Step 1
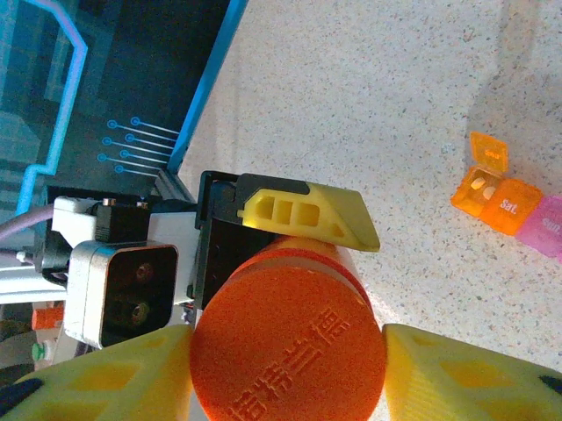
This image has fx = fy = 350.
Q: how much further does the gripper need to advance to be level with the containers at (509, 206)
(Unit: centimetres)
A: 16.8 cm
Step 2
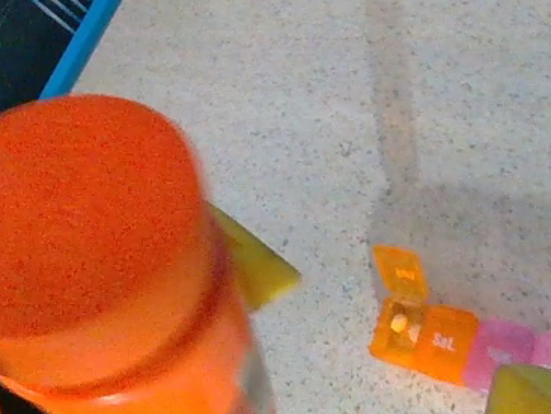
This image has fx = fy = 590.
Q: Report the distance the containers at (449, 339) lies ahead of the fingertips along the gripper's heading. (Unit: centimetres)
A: 18.2 cm
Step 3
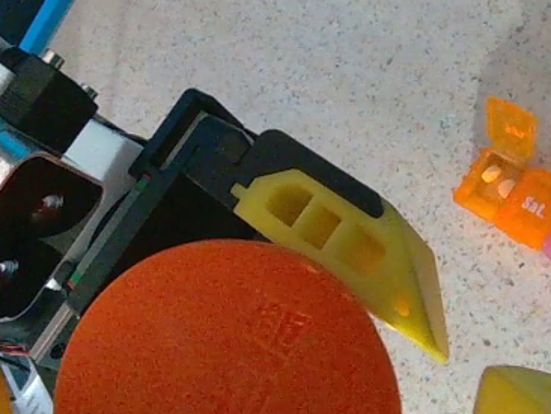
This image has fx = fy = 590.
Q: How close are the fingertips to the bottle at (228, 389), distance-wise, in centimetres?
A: 1.3 cm
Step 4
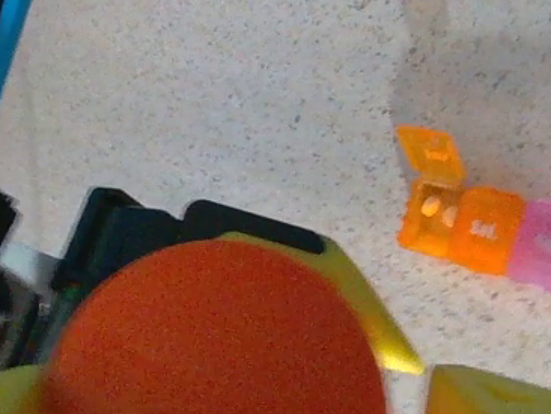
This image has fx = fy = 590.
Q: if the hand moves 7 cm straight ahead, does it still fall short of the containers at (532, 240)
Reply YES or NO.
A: YES
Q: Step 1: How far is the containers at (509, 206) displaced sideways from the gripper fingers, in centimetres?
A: 17.1 cm to the right
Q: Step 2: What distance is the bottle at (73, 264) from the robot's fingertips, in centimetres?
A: 3.4 cm
